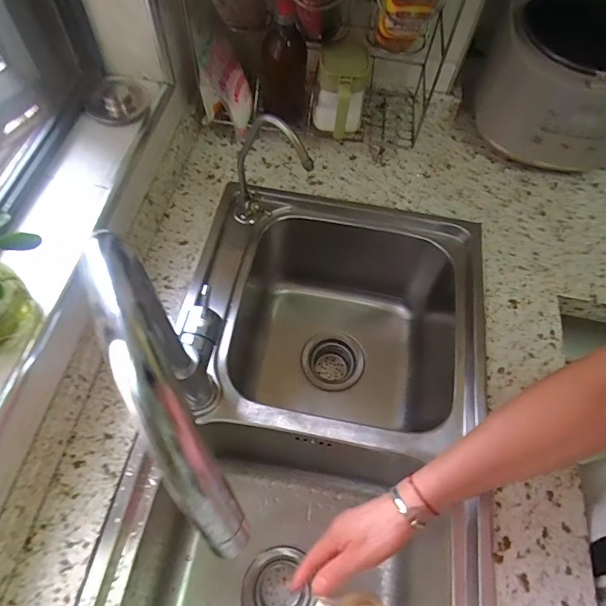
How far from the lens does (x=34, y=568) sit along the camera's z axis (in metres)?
0.432

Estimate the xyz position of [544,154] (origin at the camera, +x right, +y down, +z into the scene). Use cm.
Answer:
(37.6, -23.1, 67.9)

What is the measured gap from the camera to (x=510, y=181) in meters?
0.719

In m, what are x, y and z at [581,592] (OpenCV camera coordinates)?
(0.287, 0.299, 0.450)

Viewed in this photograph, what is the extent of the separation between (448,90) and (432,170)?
0.159 metres

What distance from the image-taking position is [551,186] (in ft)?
2.363

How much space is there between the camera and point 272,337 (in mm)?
859

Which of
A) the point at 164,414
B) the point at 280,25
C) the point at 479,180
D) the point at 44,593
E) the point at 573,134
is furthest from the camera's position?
the point at 479,180

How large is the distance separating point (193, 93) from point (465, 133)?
0.467 metres

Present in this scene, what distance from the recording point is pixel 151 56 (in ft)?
1.950

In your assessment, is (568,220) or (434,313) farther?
(434,313)

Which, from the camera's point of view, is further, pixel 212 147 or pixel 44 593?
pixel 212 147

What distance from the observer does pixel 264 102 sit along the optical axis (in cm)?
69.7

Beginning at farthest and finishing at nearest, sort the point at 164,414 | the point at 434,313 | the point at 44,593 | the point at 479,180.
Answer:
the point at 434,313 → the point at 479,180 → the point at 44,593 → the point at 164,414

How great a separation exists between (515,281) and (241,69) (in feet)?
1.699

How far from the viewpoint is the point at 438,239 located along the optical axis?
0.668 metres

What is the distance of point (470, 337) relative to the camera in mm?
574

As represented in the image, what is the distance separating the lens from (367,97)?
0.733 m

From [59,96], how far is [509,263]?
673 mm

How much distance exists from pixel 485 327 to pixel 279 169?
15.62 inches

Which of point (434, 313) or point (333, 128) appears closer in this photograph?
point (333, 128)

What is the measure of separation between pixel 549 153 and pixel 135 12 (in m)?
0.622

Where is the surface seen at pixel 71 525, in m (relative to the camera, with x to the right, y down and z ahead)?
(-0.238, 0.230, 0.450)
